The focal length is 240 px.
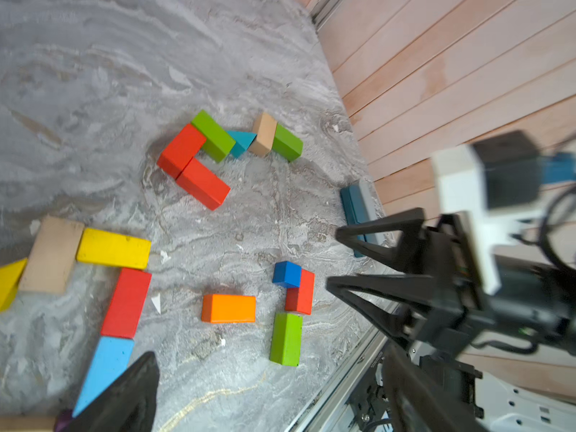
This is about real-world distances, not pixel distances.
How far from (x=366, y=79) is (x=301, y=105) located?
250mm

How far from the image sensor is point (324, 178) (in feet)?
1.662

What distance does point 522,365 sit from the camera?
60.2 centimetres

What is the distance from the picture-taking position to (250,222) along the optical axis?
14.38 inches

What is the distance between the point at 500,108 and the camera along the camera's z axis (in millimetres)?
514

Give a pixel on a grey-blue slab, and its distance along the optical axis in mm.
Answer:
(356,209), 507 mm

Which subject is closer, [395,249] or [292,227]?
[395,249]

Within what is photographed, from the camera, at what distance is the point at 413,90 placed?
595 millimetres

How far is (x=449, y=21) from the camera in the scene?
1.715 feet

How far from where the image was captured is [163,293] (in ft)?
0.871

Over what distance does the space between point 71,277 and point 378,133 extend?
0.689 m

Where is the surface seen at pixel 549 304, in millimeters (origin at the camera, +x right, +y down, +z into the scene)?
(184, 59, 184)

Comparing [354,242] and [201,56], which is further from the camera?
[201,56]

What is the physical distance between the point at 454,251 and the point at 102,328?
12.03 inches

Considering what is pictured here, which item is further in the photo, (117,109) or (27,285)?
(117,109)

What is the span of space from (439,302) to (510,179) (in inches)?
3.19

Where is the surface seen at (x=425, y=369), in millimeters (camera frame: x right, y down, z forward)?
(215, 227, 394)

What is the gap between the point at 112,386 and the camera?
0.225ft
